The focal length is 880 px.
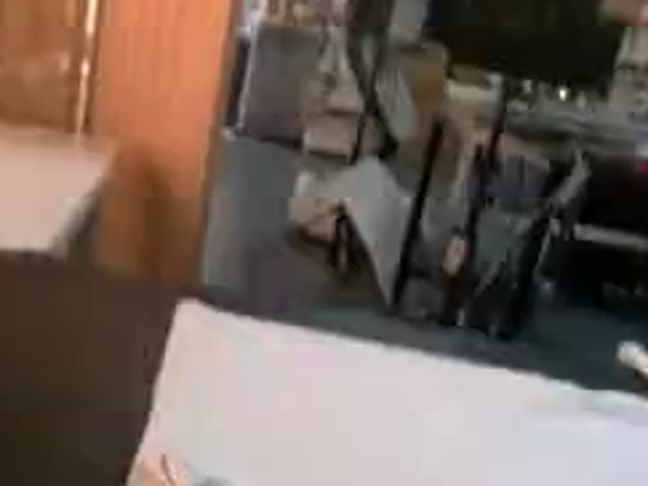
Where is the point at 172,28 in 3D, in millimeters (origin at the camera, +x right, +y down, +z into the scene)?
(-204, -285, 1175)

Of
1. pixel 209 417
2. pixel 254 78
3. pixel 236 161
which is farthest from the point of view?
pixel 254 78

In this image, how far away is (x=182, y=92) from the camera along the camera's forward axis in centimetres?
115.2

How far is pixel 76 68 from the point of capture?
1.41 meters

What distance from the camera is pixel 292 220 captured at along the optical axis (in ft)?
13.93

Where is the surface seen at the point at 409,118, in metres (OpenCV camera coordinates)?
(0.365, -0.563, 4.267)

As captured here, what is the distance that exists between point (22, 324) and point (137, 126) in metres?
0.74

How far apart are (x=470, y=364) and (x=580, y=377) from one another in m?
0.09

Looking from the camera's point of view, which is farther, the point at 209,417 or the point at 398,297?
the point at 398,297

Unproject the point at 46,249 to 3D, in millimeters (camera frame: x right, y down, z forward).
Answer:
(-233, 5, 717)

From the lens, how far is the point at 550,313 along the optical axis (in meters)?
3.95

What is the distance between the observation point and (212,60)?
42.65 inches

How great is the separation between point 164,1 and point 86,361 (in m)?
0.79

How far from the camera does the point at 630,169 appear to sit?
2.29 metres

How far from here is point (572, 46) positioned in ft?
7.94

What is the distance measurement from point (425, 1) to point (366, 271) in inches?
45.60

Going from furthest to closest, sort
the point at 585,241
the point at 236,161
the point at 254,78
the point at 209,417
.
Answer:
1. the point at 254,78
2. the point at 236,161
3. the point at 585,241
4. the point at 209,417

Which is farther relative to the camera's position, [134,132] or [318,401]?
[134,132]

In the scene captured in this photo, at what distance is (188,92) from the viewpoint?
1.14 meters

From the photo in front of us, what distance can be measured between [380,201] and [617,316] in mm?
1196

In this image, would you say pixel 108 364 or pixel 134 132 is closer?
pixel 108 364

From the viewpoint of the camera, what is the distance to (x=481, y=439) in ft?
1.82

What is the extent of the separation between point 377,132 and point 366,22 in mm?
1084
